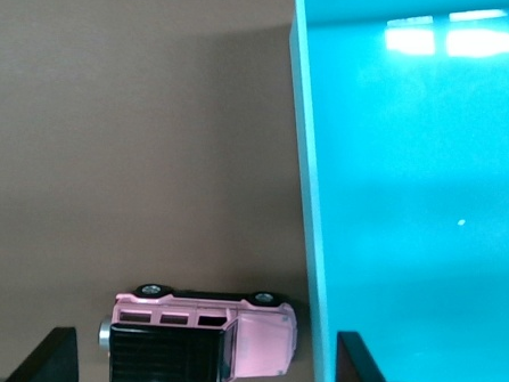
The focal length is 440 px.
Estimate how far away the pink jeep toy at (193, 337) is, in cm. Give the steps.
Actual size ≈ 13.0 cm
Opposite edges: (100, 333), (295, 342)
Size in pixels = sqrt((295 - 100)^2 + (342 - 333)^2) = 195 px
Depth = focal length * actual size / size in pixels = 440 * 13.0 / 195 = 29.3 cm
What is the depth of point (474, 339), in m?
0.33
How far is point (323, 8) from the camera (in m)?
0.27
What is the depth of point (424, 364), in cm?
32.9
